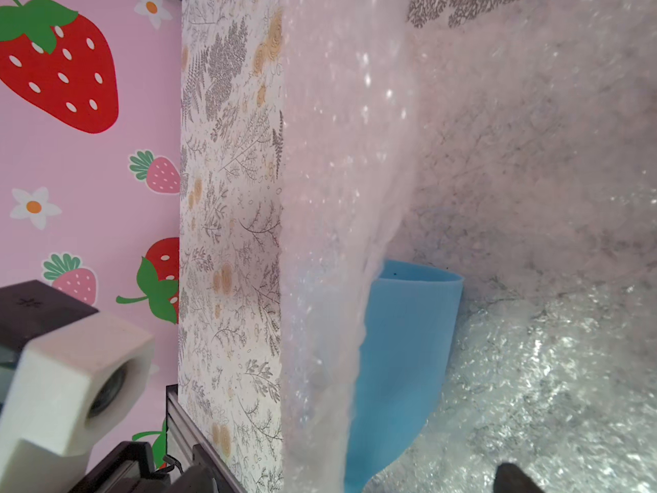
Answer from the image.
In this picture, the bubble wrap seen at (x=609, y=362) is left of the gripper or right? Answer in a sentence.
Horizontally, the bubble wrap seen at (x=609, y=362) is offset from the gripper to the right.
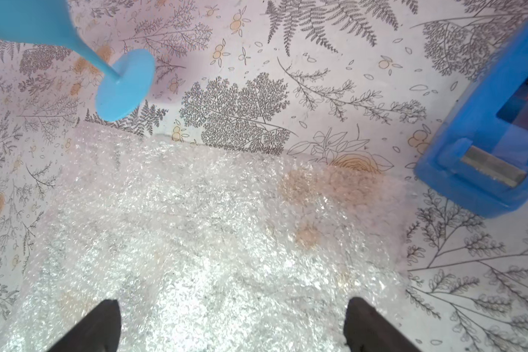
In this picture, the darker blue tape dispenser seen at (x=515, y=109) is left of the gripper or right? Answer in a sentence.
Horizontally, the darker blue tape dispenser seen at (x=515, y=109) is offset from the gripper to the right.
